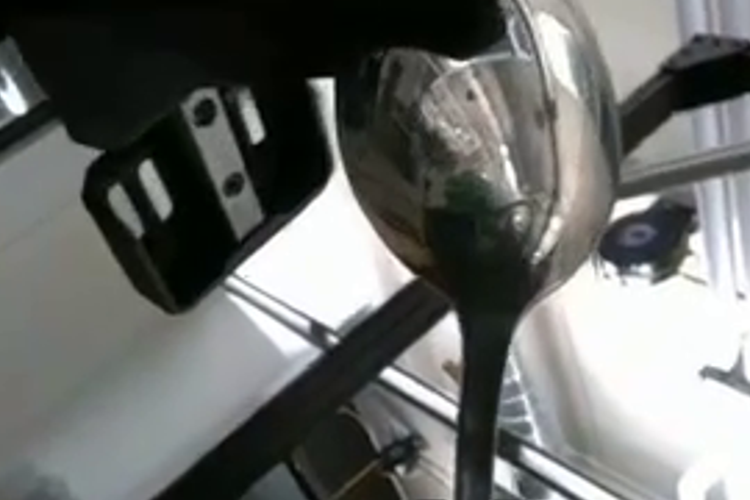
The estimated width of the shiny bowl located at (479, 137) is 3cm.
